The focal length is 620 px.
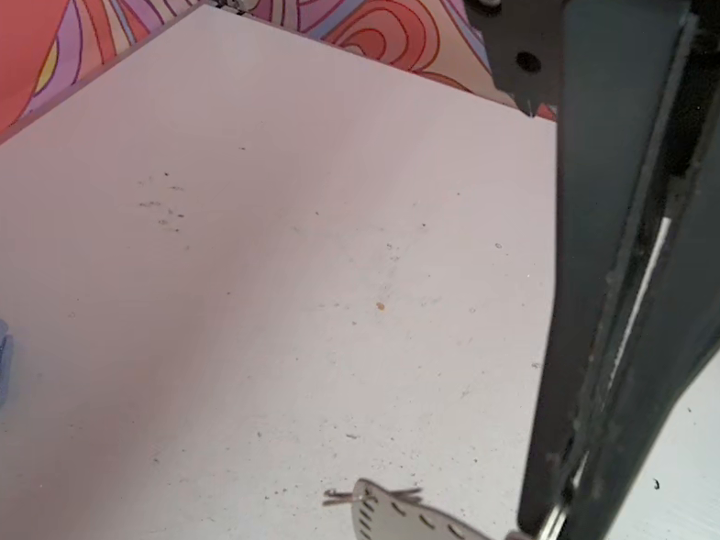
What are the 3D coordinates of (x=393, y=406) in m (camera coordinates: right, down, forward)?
(0.029, 0.094, 0.466)

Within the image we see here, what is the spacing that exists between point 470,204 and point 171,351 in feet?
0.940

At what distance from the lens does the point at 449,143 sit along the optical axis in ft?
2.169

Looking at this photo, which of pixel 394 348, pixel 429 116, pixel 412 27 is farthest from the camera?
pixel 412 27

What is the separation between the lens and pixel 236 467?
44.5 cm

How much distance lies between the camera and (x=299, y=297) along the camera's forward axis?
53.3 cm

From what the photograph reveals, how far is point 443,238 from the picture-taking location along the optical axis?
1.876ft

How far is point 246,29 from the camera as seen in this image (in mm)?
796

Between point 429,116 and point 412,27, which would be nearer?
point 429,116

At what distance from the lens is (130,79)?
0.726 m

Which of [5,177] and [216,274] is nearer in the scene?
[216,274]

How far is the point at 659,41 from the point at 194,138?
61.5 centimetres

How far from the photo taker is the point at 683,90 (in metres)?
0.092

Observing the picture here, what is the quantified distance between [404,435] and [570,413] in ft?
1.206

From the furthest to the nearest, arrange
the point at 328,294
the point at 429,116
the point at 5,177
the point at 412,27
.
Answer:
1. the point at 412,27
2. the point at 429,116
3. the point at 5,177
4. the point at 328,294

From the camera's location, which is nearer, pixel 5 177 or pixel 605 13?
pixel 605 13

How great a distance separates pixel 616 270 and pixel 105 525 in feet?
1.345

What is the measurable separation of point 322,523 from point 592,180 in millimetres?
367

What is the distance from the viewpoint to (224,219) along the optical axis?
1.943ft

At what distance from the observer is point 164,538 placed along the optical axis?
0.419 m

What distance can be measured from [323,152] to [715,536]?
47.8cm

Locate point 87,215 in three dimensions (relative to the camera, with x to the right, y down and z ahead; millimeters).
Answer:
(-221, -45, 596)

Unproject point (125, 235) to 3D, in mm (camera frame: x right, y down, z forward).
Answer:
(-187, -29, 581)
